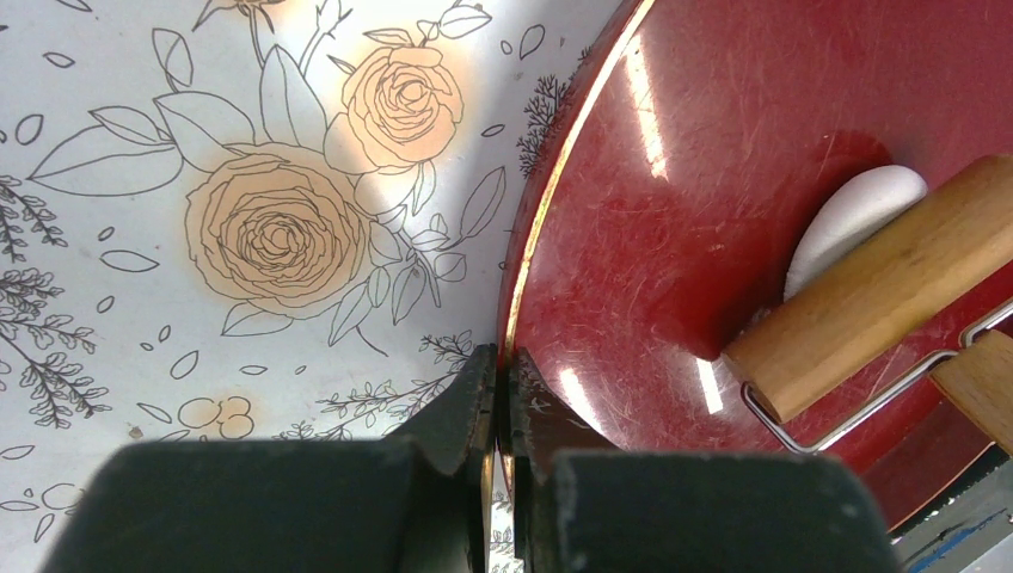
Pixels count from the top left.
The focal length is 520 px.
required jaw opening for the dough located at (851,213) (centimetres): 1.7
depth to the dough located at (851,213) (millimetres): 158
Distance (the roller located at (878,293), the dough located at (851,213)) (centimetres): 2.6
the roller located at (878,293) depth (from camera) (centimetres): 15.1
